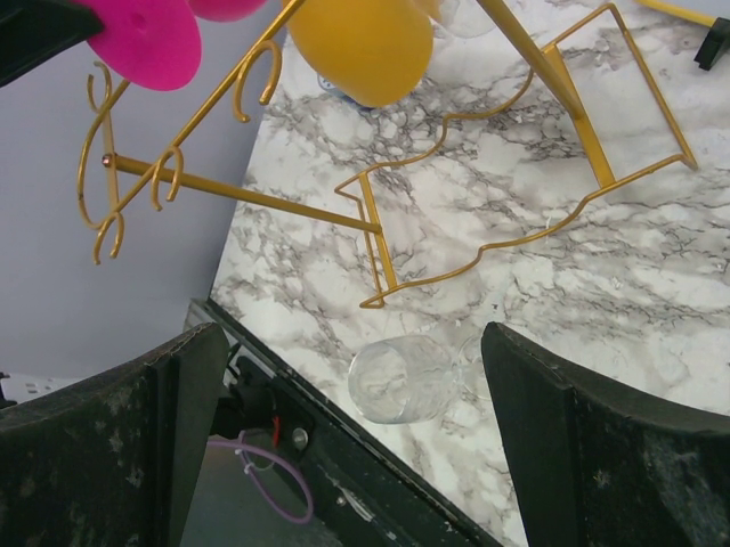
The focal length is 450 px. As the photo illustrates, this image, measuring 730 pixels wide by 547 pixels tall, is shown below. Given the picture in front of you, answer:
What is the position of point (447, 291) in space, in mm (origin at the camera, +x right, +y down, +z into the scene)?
(88, 16, 499)

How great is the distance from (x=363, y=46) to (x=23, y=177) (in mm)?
563

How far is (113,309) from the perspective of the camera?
2.478 ft

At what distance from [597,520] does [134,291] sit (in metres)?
0.824

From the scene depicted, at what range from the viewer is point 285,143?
716mm

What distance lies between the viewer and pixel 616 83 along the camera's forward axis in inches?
15.87

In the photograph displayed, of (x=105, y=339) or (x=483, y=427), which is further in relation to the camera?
(x=105, y=339)

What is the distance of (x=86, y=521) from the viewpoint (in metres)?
0.077

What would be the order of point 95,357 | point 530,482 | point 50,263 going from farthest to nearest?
1. point 95,357
2. point 50,263
3. point 530,482

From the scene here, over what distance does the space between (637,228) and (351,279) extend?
33.4 cm

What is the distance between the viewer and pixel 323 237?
638 millimetres

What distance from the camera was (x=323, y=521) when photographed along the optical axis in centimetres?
58.8

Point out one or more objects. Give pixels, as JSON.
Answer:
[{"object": "clear wine glass", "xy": [402, 380]}]

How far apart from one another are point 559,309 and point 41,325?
0.739m

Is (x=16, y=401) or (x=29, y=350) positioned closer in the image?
(x=16, y=401)

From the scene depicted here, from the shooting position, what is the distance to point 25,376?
0.447 meters

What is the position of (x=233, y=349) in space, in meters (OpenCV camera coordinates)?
(-0.226, 0.122, 0.748)

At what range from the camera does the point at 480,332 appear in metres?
0.469
